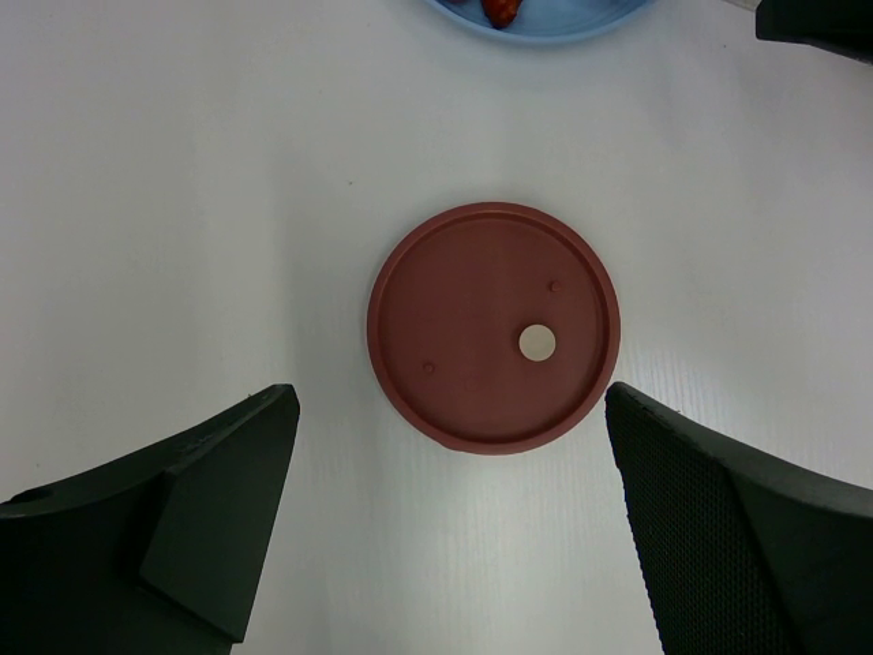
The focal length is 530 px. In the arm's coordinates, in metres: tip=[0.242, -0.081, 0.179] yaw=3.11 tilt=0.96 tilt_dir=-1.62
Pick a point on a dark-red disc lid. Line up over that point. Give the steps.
Dark-red disc lid: pixel (493, 317)
Spot straight below the gripper: (444, 384)
Gap right in the picture ≈ 0.028 m
Gap up in the picture ≈ 0.040 m
Picture right, in the arm's axes = (cos(yaw), sin(yaw)) = (cos(3.11), sin(3.11)) = (-1.000, 0.032)
Picture up, in the arm's axes = (-sin(yaw), cos(yaw)) = (-0.032, -1.000)
Move = gap right * picture right + gap up * picture up = 0.028 * (-1.000, 0.032) + 0.040 * (-0.032, -1.000) = (-0.029, -0.039) m
Target = tip + move = (0.242, -0.081) + (-0.029, -0.039) = (0.213, -0.120) m
Distance to move = sqrt((-0.029)^2 + (-0.039)^2) = 0.049 m
Lined up before moving (within 0.02 m)? 0.049 >= 0.02, so no
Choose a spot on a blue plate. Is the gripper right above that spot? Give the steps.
Blue plate: pixel (547, 21)
Spot straight below the gripper: (444, 384)
Gap right in the picture ≈ 0.062 m
Gap up in the picture ≈ 0.219 m
Picture right, in the arm's axes = (cos(yaw), sin(yaw)) = (cos(3.11), sin(3.11)) = (-1.000, 0.032)
Picture up, in the arm's axes = (-sin(yaw), cos(yaw)) = (-0.032, -1.000)
Move = gap right * picture right + gap up * picture up = 0.062 * (-1.000, 0.032) + 0.219 * (-0.032, -1.000) = (-0.069, -0.217) m
Target = tip + move = (0.242, -0.081) + (-0.069, -0.217) = (0.173, -0.298) m
Distance to move = sqrt((-0.069)^2 + (-0.217)^2) = 0.228 m
Lined up (within 0.02 m)? 0.228 >= 0.02, so no
